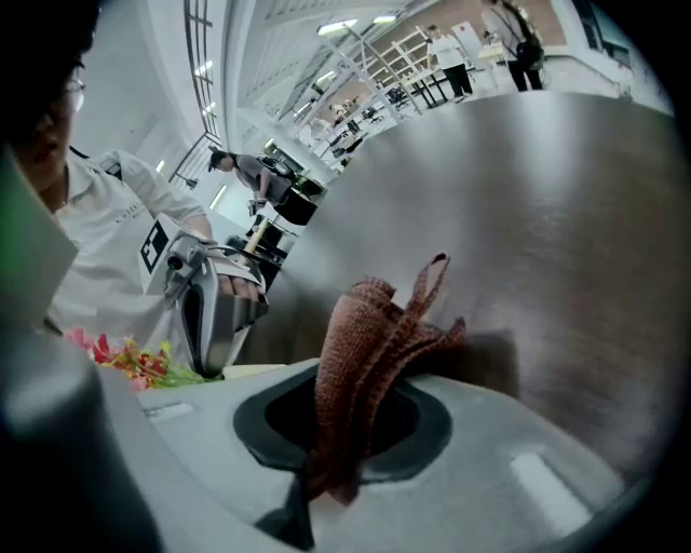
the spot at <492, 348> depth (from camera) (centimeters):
8
